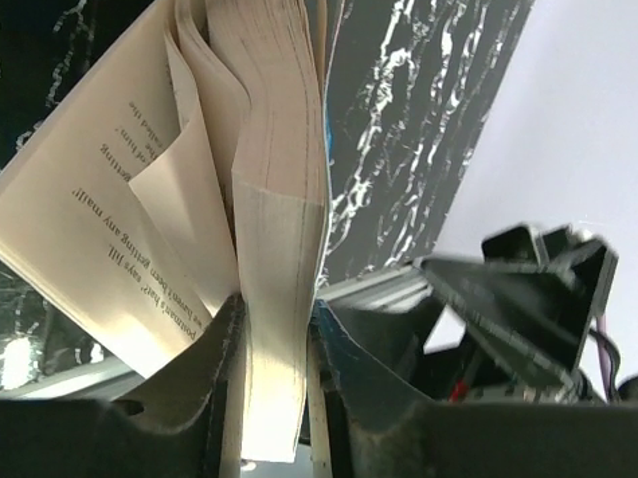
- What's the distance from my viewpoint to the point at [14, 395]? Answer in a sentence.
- The point at [14, 395] sits 25.8 centimeters from the camera.
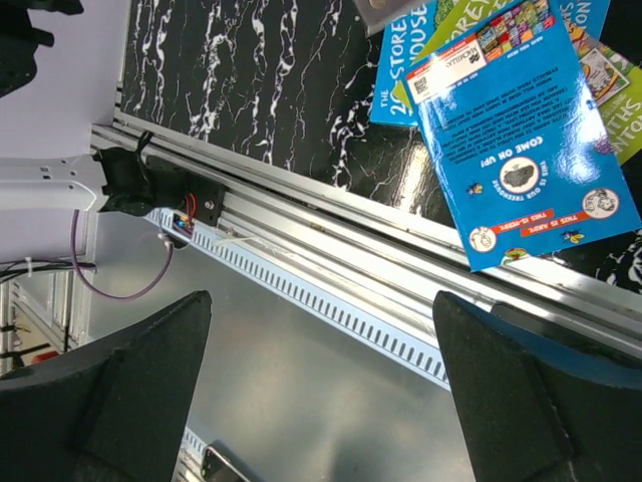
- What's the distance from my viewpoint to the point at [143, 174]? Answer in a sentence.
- The point at [143, 174] sits 56.2 centimeters from the camera.
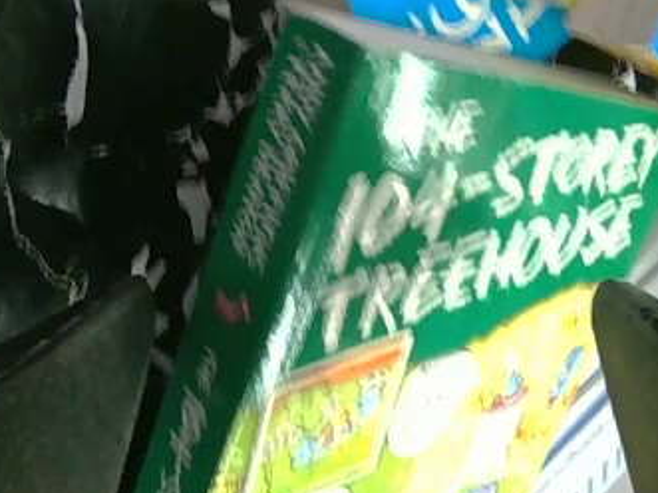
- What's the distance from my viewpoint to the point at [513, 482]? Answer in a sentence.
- The point at [513, 482] sits 23.8 centimeters from the camera.
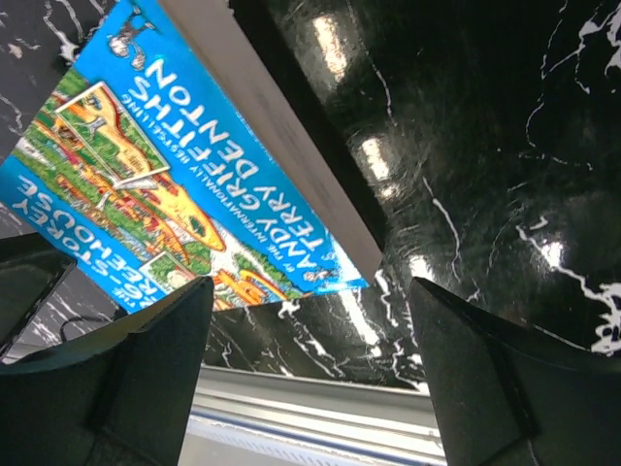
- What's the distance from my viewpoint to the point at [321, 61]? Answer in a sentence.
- The point at [321, 61] sits 12.8 centimeters from the camera.
